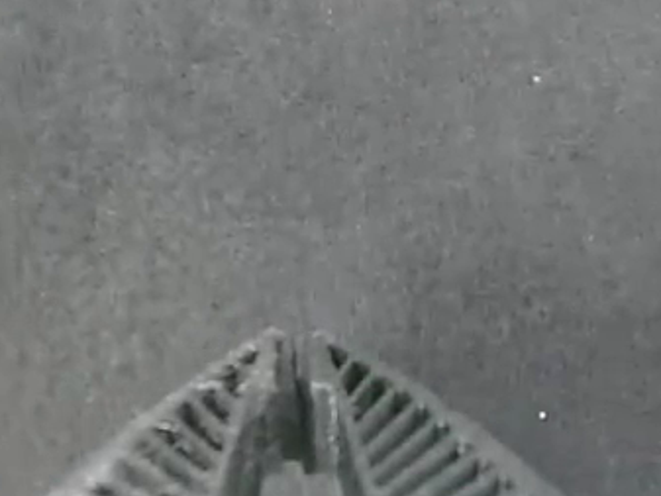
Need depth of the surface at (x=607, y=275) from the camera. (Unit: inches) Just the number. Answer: 6.3
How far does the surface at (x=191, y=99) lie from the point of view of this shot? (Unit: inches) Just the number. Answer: 6.8
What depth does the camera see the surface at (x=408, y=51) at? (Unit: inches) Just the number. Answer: 6.7
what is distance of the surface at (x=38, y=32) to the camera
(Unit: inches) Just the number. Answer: 7.0
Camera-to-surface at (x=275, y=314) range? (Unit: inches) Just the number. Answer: 6.4
